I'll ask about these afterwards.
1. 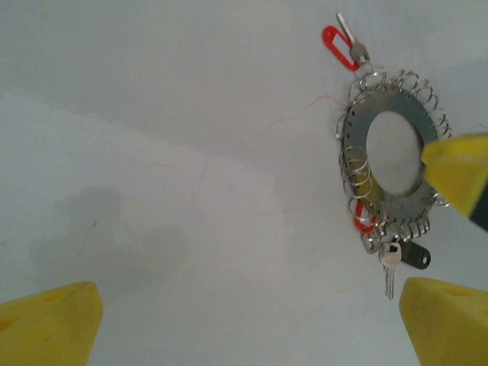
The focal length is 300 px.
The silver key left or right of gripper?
right

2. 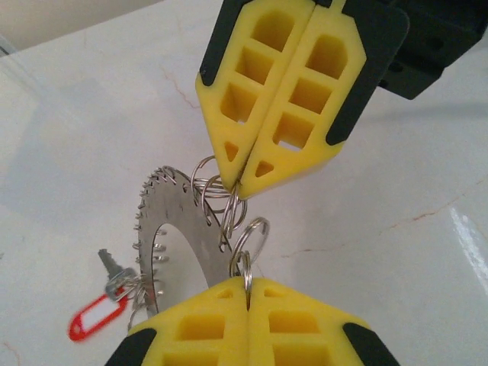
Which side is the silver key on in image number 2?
left

